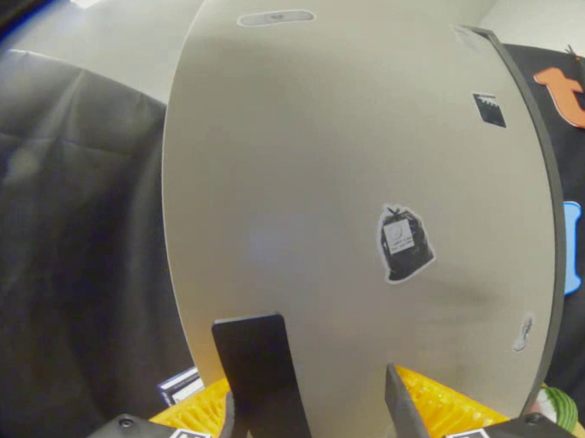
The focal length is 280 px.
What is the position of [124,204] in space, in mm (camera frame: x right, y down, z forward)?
(-577, -81, 840)

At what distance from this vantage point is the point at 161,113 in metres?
1.046

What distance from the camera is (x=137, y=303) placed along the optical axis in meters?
0.782

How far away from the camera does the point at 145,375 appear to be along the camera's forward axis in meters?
0.681

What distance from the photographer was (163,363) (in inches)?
30.13

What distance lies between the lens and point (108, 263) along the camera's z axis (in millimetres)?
736

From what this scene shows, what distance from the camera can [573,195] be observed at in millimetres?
474

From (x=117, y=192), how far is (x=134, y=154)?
7.26 inches

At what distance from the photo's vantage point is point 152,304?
2.733 feet

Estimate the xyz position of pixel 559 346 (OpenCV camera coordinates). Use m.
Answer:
(0.803, 0.413, 0.468)

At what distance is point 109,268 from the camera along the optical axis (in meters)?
0.733

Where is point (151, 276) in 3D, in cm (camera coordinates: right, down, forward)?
(-49.4, 20.4, 86.4)

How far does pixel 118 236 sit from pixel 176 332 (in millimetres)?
431

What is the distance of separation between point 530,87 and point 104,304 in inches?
57.79

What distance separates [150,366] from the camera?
2.354ft
